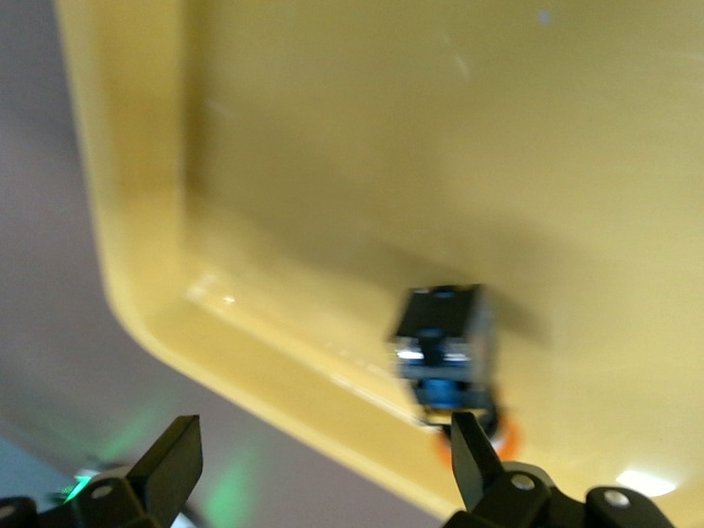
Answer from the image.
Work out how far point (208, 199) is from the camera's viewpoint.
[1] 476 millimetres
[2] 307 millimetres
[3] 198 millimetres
[3] 198 millimetres
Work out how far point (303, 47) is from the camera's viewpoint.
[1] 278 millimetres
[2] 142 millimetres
[2] 142 millimetres
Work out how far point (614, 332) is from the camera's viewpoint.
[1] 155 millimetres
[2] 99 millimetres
[1] 155 millimetres
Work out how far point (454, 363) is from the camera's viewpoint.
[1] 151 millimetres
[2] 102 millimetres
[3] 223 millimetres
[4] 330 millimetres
[1] 151 millimetres
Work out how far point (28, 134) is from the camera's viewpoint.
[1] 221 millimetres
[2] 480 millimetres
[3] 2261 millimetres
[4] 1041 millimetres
[1] 221 millimetres
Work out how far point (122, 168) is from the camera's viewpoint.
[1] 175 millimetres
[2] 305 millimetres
[1] 175 millimetres
